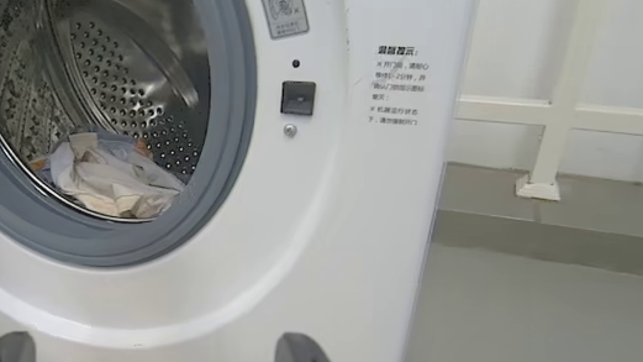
Tell me which of point x=511, y=281 and point x=25, y=136 sits nearer to the lens. point x=25, y=136
Which is more close to camera, the drum at x=99, y=54 or point x=323, y=151? point x=323, y=151
Which is the closer of the two, point x=523, y=293 or point x=156, y=299? point x=156, y=299
Compute the depth of point x=530, y=137 in camera coordinates. Round it. about 1.26 metres
is the camera less than 1 metre away from point x=10, y=122
(yes/no) yes
